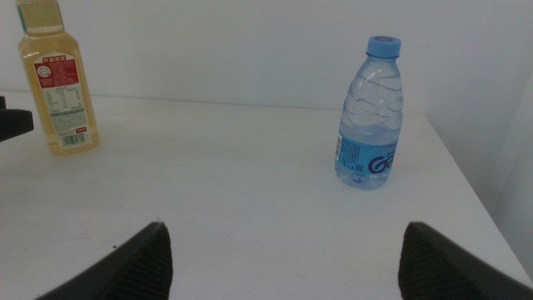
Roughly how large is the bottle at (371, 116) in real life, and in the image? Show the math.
Actual span: about 16.4 cm
Edge pixels: (357, 186), (387, 37)
Span in pixels = sqrt((387 - 357)^2 + (186 - 37)^2) = 152 px
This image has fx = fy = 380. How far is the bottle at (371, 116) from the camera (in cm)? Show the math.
Depth = focal length * actual span / span in pixels = 380 * 16.4 / 152 = 41.0 cm
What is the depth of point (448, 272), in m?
0.091
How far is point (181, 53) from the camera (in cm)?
60.3
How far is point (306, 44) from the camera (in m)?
0.582
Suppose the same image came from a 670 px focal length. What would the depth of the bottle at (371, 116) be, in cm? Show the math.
Depth = focal length * actual span / span in pixels = 670 * 16.4 / 152 = 72.3 cm
